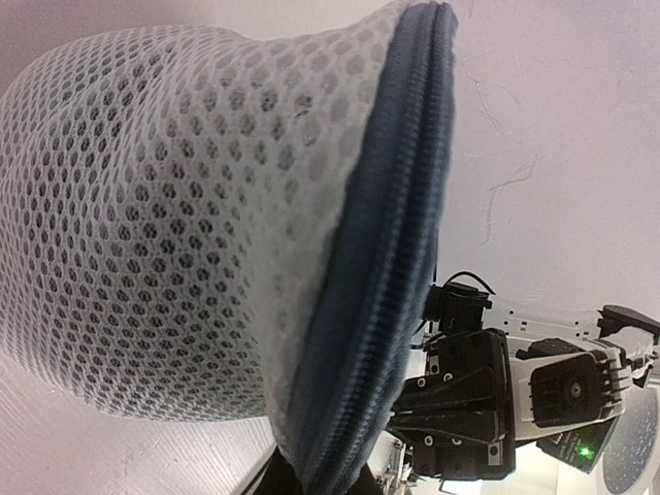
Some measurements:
please estimate depth for pixel column 138, row 299
Reply in plain English.
Answer:
Pixel column 138, row 299 has a depth from the camera of 8.7 centimetres.
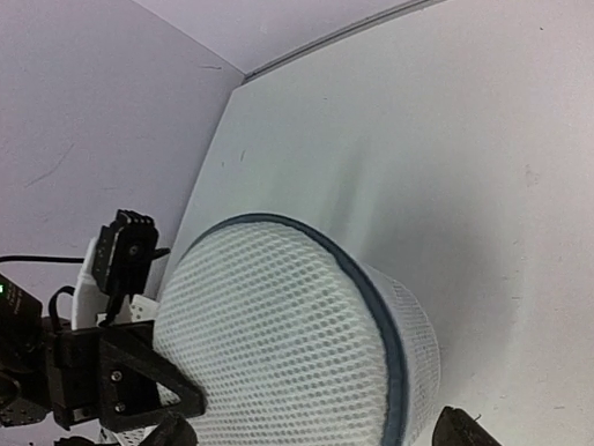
please estimate depth for pixel column 19, row 179
Reply in plain English.
Answer:
Pixel column 19, row 179 has a depth from the camera of 56.5 centimetres.
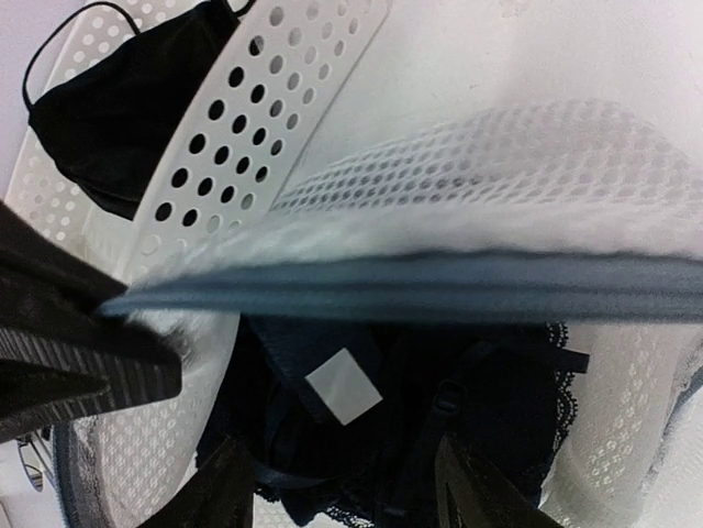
please estimate depth for pixel column 393, row 152
Reply in plain English.
Answer:
Pixel column 393, row 152 has a depth from the camera of 17.3 centimetres.
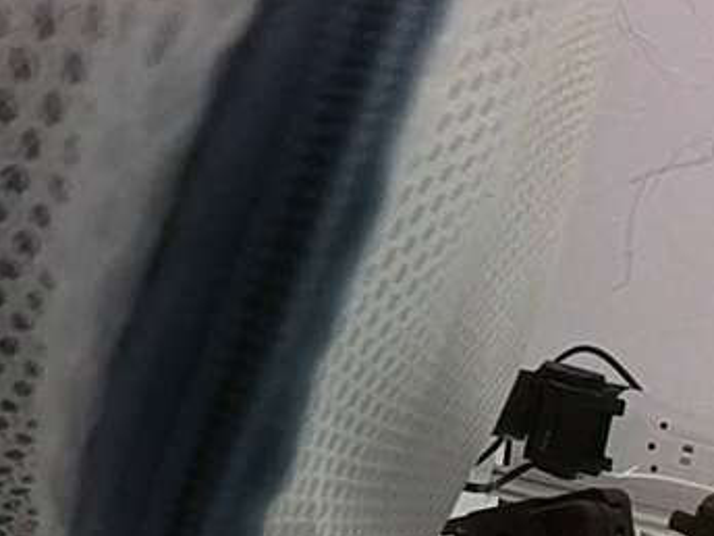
please estimate depth for pixel column 696, row 453
Reply in plain English.
Answer:
Pixel column 696, row 453 has a depth from the camera of 47.8 centimetres.
